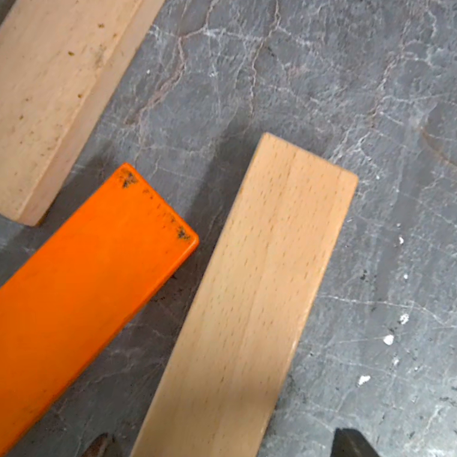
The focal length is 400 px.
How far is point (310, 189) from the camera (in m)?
0.107
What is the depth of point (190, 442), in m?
0.100
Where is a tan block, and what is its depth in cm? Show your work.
Location: (244, 318)
Opposite edges: (192, 301), (297, 344)
Span in pixels = sqrt((297 - 192)^2 + (344 - 301)^2) = 113 px
Actual span ≈ 2.9 cm
Distance = focal length * actual span / span in pixels = 400 * 2.9 / 113 = 10.3 cm
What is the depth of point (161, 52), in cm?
12.5
